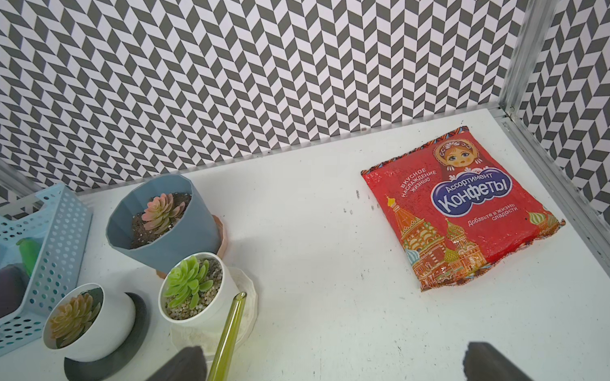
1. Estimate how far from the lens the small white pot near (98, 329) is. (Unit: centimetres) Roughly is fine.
About 40 cm from the camera.
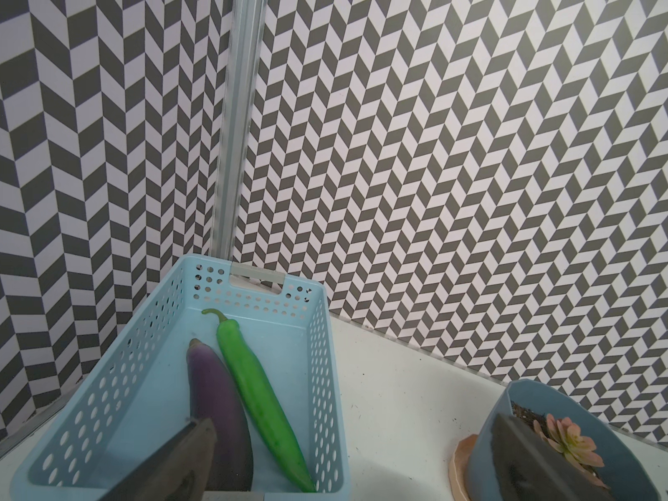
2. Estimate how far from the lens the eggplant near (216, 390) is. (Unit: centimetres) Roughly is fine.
About 29 cm from the camera.
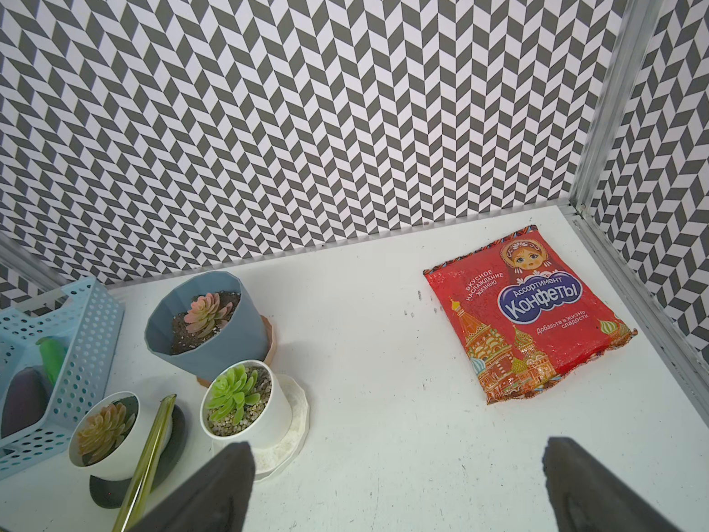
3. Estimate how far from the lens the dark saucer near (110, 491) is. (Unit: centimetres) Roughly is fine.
About 43 cm from the camera.
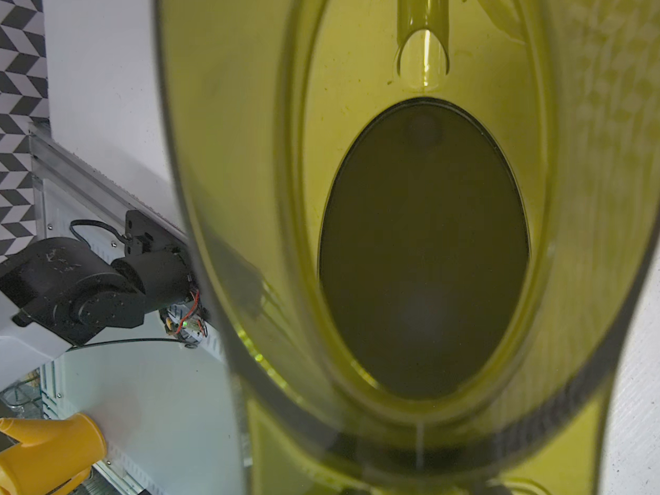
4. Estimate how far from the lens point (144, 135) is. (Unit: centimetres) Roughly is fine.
About 46 cm from the camera.
